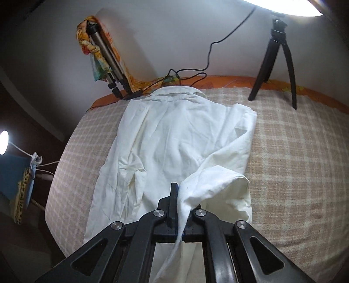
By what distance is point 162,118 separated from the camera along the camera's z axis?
0.297m

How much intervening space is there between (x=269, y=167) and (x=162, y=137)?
211 millimetres

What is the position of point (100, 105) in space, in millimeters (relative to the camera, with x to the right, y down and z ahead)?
(-335, -204, 505)

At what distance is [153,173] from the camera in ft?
0.768

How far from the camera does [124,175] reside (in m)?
0.240

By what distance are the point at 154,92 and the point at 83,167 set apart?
0.309 metres

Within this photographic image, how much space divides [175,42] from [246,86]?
23.2cm

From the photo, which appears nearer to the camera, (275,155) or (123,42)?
(275,155)

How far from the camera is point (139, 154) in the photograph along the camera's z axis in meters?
0.265

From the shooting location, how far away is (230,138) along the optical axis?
0.218 meters

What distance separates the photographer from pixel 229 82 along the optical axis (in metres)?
0.321

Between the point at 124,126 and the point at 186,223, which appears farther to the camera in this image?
the point at 124,126

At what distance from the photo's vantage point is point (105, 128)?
384mm

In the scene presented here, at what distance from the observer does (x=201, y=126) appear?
260mm

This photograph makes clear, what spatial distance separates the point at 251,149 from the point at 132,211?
0.758 feet

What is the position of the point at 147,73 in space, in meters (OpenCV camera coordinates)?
(-0.100, -0.269, 0.405)

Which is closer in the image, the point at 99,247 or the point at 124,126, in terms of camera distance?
the point at 99,247
